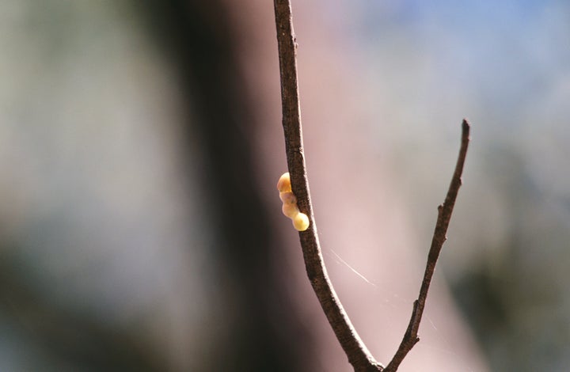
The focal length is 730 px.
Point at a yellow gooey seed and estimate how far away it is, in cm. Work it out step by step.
Location: (291, 203)
Edges: (280, 176), (302, 230)
Span in pixels = √((302 − 280)² + (230 − 176)²) = 58 px
Actual span ≈ 1.3 cm
Distance from the camera = focal length × actual span ÷ span in pixels = 730 × 1.3 ÷ 58 = 16.4 cm
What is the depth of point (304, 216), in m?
0.16
